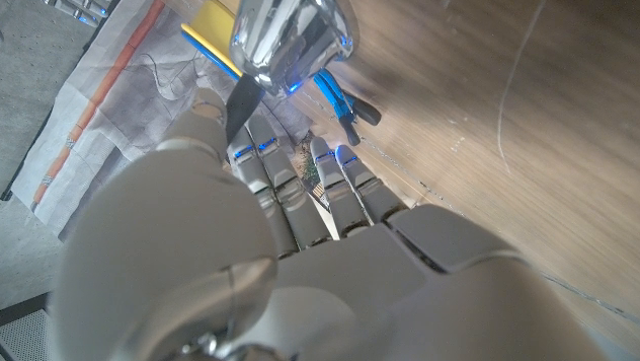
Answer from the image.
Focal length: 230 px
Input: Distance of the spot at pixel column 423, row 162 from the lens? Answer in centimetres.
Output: 24.9 cm
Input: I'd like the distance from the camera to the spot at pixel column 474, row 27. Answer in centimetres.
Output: 7.6 cm
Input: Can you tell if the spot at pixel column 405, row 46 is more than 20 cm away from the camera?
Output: No
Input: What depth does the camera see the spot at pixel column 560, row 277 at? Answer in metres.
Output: 0.261 m
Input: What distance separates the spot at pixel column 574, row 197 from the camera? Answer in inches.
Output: 4.6 in
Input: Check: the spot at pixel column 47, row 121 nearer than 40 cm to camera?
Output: No
